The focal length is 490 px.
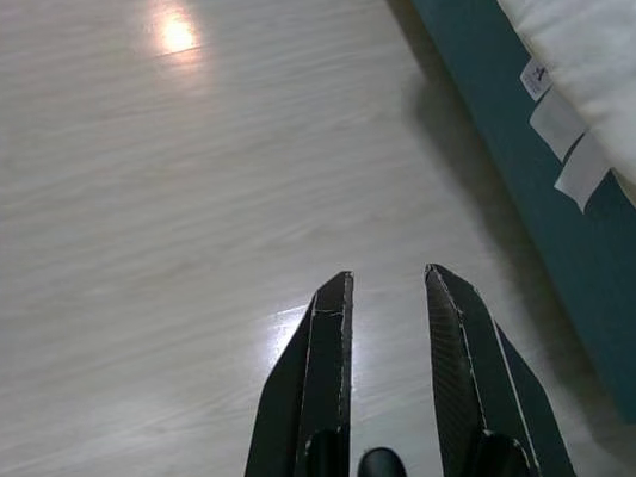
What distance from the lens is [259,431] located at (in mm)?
73

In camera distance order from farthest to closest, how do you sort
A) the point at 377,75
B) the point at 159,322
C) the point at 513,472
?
1. the point at 377,75
2. the point at 159,322
3. the point at 513,472

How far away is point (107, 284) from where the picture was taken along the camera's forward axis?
2.615ft

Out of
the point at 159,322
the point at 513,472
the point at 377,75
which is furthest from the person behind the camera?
the point at 377,75

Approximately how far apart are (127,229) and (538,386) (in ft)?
2.73

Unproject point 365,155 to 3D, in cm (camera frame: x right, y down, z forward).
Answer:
(8.4, -14.7, 85.8)

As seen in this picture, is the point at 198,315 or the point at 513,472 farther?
the point at 198,315

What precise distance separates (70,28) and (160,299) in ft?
2.02

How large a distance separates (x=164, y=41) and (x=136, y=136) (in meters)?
0.22

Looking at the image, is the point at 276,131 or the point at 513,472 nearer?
the point at 513,472

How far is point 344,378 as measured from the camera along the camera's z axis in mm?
78

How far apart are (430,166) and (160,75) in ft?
1.77

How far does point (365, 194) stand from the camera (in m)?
0.83

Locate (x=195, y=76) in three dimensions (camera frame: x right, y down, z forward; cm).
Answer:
(-23.6, -31.0, 92.7)

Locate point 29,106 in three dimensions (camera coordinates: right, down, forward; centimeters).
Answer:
(-54.2, -24.8, 91.2)

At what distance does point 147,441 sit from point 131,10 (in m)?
0.83

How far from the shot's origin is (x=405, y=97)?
896 mm

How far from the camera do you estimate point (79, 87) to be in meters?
0.93

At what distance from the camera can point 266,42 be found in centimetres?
95.1

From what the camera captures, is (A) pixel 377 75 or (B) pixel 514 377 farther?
(A) pixel 377 75

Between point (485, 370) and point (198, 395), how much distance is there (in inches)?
27.81

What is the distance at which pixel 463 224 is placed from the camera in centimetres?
81.4

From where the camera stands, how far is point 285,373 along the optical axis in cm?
8.1
